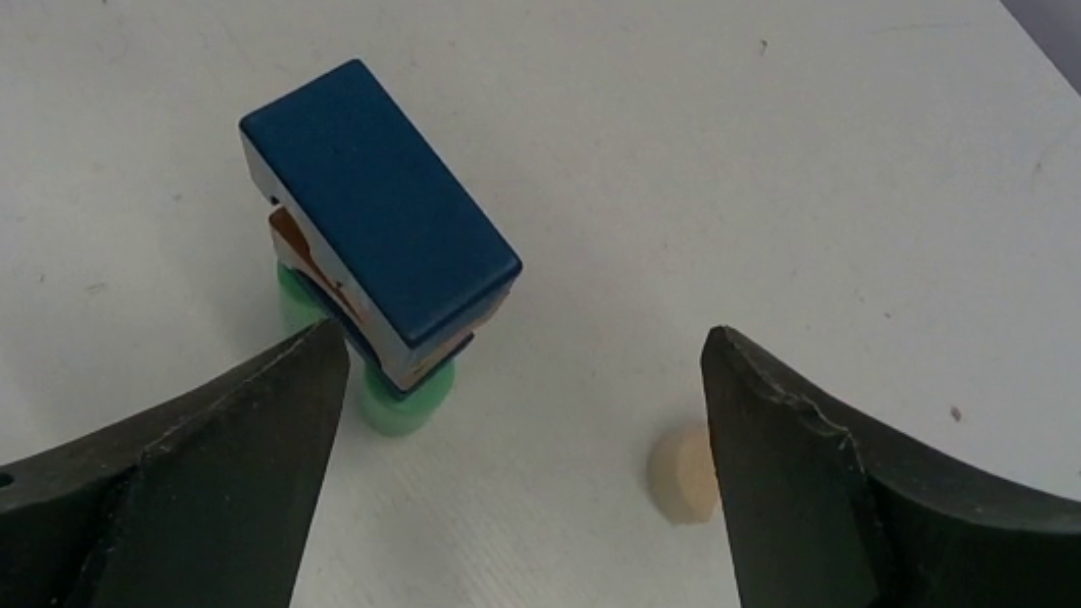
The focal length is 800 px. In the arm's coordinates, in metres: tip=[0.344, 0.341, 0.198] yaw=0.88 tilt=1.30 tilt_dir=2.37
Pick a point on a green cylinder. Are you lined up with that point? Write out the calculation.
Green cylinder: pixel (402, 404)
Going straight down, the gripper lands at: (416, 470)
Gap right in the image ≈ -0.012 m
Gap up in the image ≈ 0.012 m
Image right, in the arm's axes = (cos(yaw), sin(yaw)) = (cos(0.88), sin(0.88)) = (0.637, 0.771)
Image up, in the arm's axes = (-sin(yaw), cos(yaw)) = (-0.771, 0.637)
Move = gap right × image right + gap up × image up = -0.012 × (0.637, 0.771) + 0.012 × (-0.771, 0.637) = (-0.017, -0.002) m
Target = tip + move = (0.344, 0.341) + (-0.017, -0.002) = (0.327, 0.339) m
Length of the move = √((-0.017)² + (-0.002)²) = 0.017 m
Lined up (within 0.02 m)? 0.017 < 0.02, so yes
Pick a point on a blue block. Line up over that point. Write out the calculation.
Blue block: pixel (382, 200)
Going straight down, the gripper lands at: (416, 470)
Gap right in the image ≈ -0.028 m
Gap up in the image ≈ 0.030 m
Image right, in the arm's axes = (cos(yaw), sin(yaw)) = (cos(0.88), sin(0.88)) = (0.637, 0.771)
Image up, in the arm's axes = (-sin(yaw), cos(yaw)) = (-0.771, 0.637)
Move = gap right × image right + gap up × image up = -0.028 × (0.637, 0.771) + 0.030 × (-0.771, 0.637) = (-0.041, -0.002) m
Target = tip + move = (0.344, 0.341) + (-0.041, -0.002) = (0.303, 0.339) m
Length of the move = √((-0.041)² + (-0.002)²) = 0.041 m
Already lined up (within 0.02 m)? 0.041 ≥ 0.02, so no
